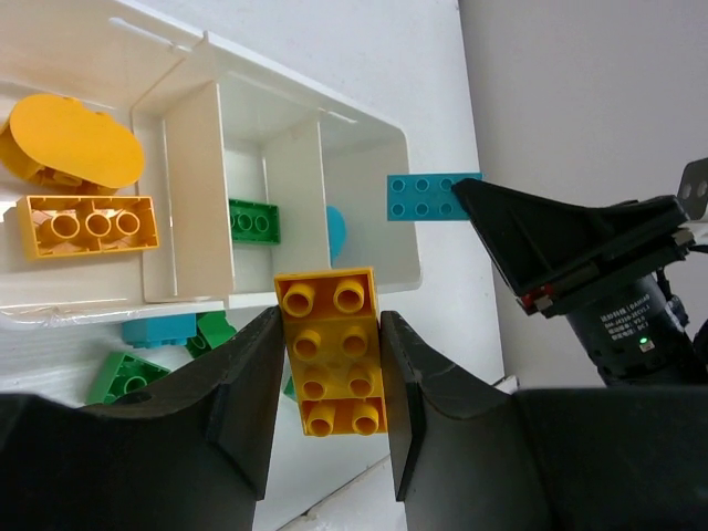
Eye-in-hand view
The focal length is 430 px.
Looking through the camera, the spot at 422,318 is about 55 centimeters away.
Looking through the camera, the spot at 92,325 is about 25 centimeters away.
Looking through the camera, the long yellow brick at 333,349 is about 14 centimeters away.
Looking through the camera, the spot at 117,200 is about 24 centimeters away.
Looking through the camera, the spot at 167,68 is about 24 centimeters away.
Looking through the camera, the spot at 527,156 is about 76 centimeters away.
